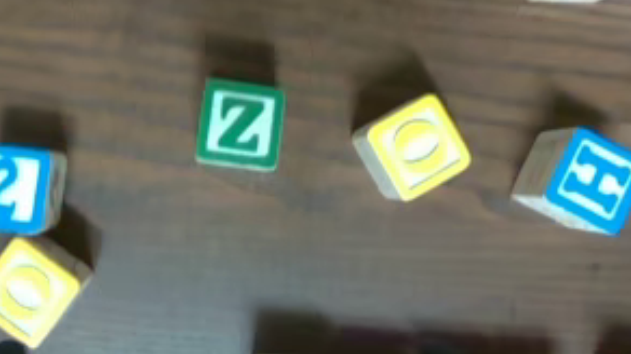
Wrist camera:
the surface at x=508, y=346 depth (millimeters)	300
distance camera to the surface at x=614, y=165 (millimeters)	274
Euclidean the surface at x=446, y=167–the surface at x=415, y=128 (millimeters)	18
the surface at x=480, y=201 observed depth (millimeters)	298
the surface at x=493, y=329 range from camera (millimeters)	299
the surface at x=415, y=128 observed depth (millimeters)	263
